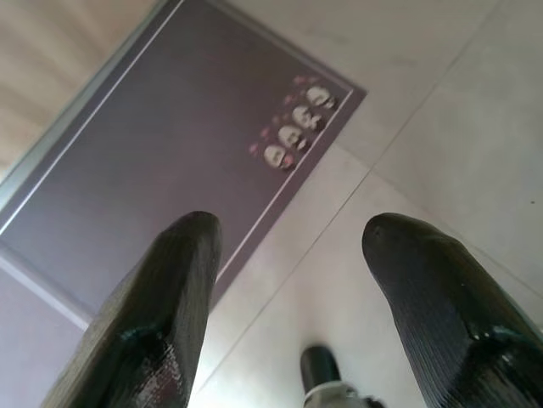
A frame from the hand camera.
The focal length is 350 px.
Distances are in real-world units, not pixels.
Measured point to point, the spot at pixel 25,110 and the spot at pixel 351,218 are 64.1 centimeters apart.
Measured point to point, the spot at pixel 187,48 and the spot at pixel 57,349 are 67.8 centimeters apart.
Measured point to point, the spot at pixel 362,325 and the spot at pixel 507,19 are 77.4 centimeters apart.
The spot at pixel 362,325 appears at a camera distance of 65.6 centimeters.
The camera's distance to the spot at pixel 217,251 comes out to 9.7 centimeters.
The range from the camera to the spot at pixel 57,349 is 67.1 centimeters.
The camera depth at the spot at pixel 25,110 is 62.4 centimeters.
